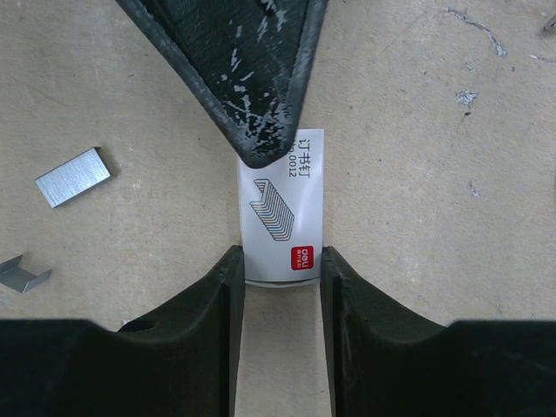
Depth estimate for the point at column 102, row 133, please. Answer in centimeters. 14.5
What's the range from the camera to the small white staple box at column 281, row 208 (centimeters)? 13.3
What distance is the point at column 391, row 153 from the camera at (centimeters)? 14.8
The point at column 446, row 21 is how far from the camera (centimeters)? 14.0
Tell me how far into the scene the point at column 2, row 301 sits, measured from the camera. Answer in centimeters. 15.6
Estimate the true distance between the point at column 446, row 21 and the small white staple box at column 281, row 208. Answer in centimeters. 9.4
